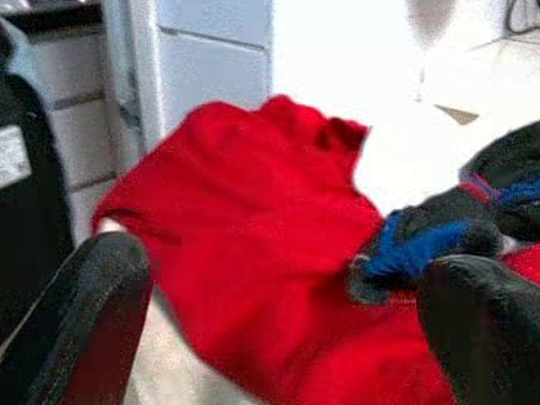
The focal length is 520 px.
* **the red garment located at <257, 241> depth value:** 26 centimeters
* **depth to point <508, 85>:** 50 centimeters
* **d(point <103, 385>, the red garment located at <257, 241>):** 19 centimeters
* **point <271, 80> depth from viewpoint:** 38 centimeters
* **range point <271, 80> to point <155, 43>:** 13 centimeters
